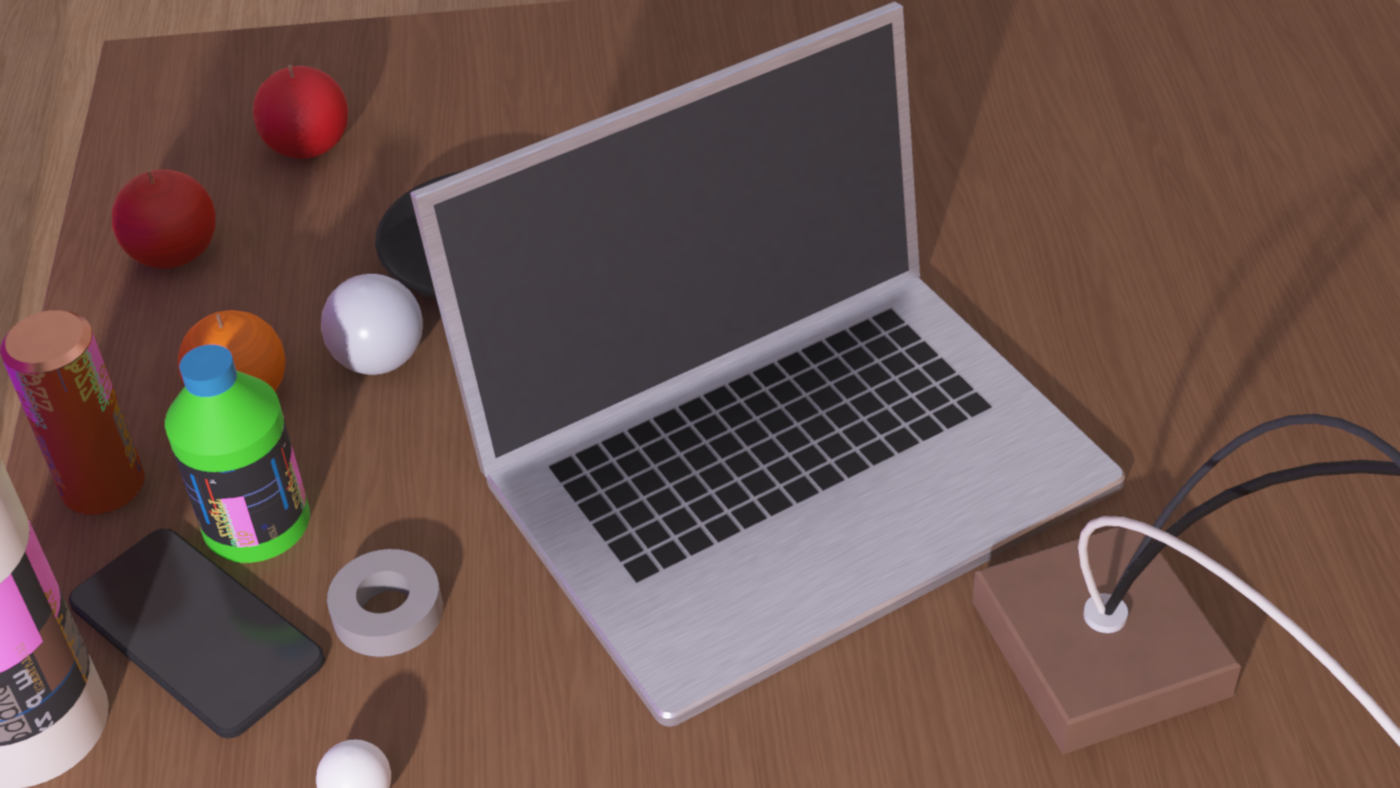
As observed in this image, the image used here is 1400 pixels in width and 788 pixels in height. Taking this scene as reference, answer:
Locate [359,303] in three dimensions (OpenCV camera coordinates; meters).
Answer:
(-0.221, -0.059, 1.222)

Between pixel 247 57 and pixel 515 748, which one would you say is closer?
pixel 515 748

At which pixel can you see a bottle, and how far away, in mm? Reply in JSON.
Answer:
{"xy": [236, 459], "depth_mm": 1092}

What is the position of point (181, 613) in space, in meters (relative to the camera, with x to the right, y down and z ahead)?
(-0.308, 0.130, 1.118)

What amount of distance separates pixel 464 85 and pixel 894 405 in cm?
49.1

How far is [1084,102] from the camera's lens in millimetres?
1446

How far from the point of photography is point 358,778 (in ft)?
3.282

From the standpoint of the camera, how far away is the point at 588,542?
44.86 inches

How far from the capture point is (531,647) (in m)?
1.101

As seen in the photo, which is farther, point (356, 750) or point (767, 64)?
point (767, 64)

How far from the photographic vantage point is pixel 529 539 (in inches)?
45.24

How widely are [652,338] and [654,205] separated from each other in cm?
9.4

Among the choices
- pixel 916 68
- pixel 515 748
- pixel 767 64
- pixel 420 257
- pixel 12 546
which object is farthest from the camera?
pixel 916 68

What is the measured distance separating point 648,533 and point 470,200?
0.229m

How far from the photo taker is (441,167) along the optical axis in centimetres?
142.1

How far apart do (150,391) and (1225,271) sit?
0.739 meters

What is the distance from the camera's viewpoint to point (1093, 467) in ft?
3.825

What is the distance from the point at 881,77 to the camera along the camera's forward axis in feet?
3.910
